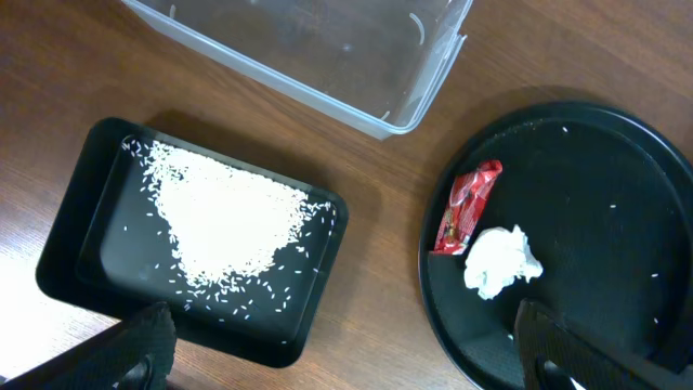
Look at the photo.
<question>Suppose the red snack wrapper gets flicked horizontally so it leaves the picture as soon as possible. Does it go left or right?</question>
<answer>Right</answer>
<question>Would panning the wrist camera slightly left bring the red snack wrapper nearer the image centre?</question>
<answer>No</answer>
